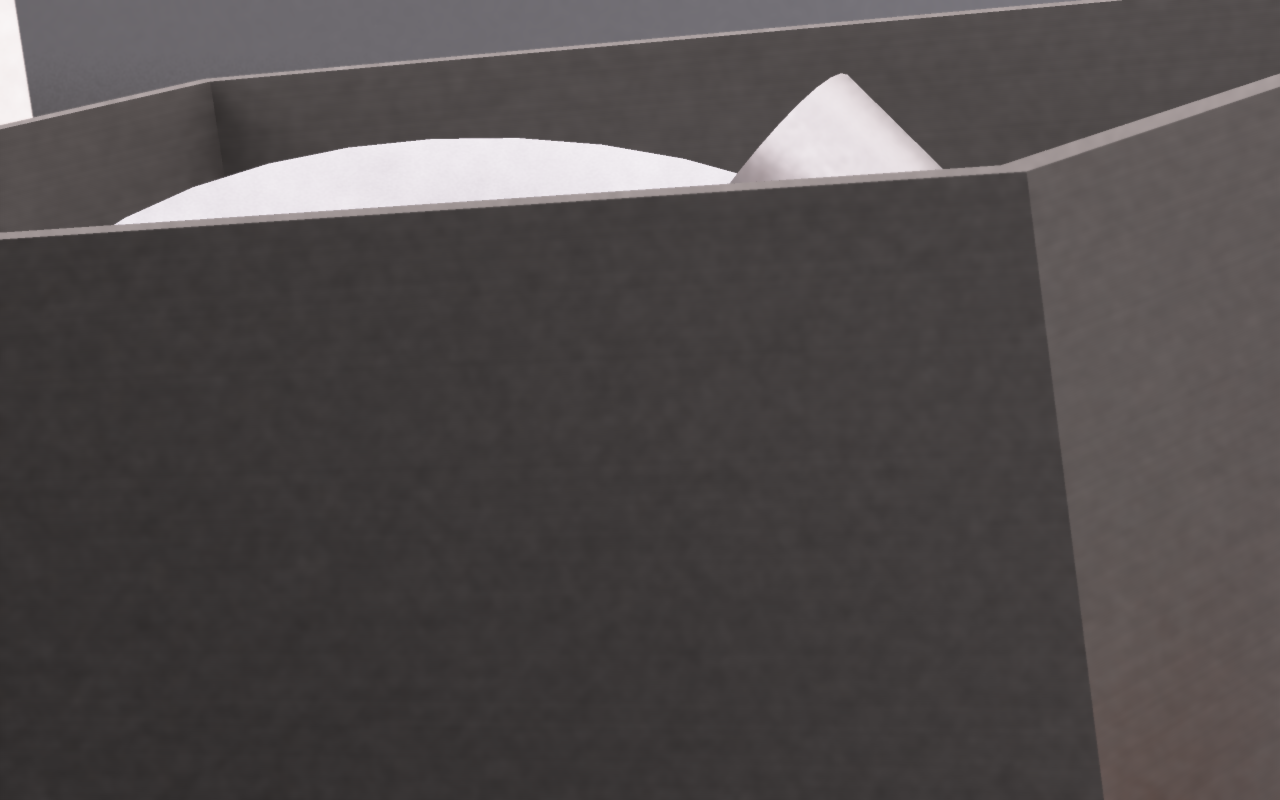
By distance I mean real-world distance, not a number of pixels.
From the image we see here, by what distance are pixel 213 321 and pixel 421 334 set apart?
0.145 feet

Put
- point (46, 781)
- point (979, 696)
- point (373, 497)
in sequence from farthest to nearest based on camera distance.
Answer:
1. point (46, 781)
2. point (373, 497)
3. point (979, 696)

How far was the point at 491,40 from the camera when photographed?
1726 mm

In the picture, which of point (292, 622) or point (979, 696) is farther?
point (292, 622)

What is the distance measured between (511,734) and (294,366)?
0.241 ft

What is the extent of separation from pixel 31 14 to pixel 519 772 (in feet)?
3.765

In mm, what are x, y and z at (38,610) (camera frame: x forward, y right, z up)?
(811, -109, -38)

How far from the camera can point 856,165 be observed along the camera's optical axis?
83.1 cm

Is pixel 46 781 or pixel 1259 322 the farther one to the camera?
pixel 46 781

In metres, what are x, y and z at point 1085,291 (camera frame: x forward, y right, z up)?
(0.697, 0.069, 0.017)

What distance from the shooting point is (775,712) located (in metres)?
0.727

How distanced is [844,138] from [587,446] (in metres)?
0.121

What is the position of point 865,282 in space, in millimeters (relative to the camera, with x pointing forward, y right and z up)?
(702, 35, 18)

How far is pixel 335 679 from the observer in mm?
776

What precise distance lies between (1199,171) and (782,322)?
0.248 ft

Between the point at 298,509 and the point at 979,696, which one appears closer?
the point at 979,696

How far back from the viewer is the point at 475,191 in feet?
3.240

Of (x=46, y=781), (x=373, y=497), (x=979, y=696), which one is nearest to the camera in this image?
(x=979, y=696)

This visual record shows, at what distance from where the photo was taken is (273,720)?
78.6 centimetres

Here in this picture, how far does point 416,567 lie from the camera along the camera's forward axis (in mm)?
762

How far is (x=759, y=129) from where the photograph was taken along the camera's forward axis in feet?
3.447

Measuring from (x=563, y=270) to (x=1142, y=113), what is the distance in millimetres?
294

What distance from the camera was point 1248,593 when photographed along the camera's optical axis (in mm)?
742
